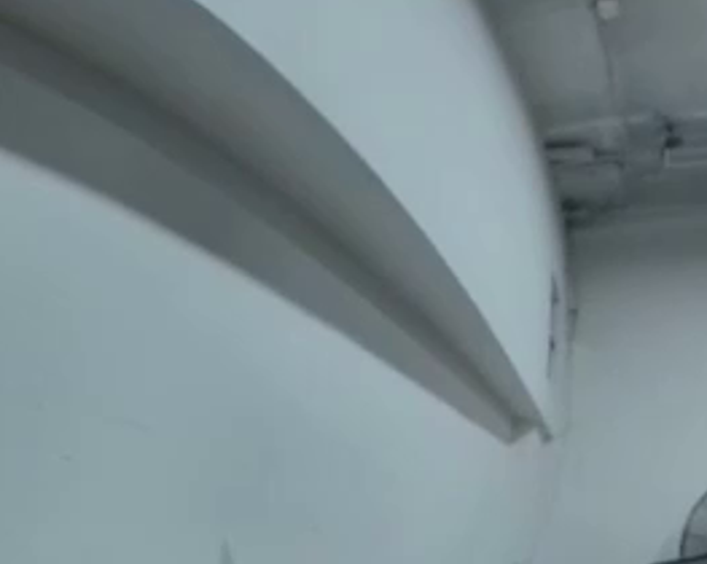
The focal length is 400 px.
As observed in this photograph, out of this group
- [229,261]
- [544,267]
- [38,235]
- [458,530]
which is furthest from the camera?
[544,267]

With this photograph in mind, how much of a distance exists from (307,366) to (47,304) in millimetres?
447

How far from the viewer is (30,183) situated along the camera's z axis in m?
0.34

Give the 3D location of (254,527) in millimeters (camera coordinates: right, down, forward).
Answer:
(-131, 378, 546)

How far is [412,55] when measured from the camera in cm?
79.3

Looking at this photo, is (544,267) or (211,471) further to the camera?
(544,267)

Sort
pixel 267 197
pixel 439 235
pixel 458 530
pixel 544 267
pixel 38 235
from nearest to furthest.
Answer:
pixel 38 235 < pixel 267 197 < pixel 439 235 < pixel 458 530 < pixel 544 267

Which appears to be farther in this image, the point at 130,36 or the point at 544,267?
the point at 544,267

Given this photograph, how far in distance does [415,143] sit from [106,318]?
0.57 metres

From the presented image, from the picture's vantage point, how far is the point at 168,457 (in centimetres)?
43.0

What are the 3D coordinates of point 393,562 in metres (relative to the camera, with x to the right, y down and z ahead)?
(0.162, 0.727, 0.975)

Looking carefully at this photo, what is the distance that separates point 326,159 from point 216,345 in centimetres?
29.6

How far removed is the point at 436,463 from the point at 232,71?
3.803 ft

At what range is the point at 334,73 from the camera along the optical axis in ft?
1.75

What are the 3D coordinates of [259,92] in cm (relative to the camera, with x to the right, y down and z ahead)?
(-9.5, -22.5, 47.5)

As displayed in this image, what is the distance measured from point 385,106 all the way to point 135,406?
0.56m

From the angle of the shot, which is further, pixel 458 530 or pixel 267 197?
pixel 458 530

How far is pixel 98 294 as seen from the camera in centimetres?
38.7

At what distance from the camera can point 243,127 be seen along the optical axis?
53.1cm

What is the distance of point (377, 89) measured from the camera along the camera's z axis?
0.63 metres

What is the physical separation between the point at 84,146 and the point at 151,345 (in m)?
0.25

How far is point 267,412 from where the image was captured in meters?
0.60

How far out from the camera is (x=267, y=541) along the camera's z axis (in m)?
0.57
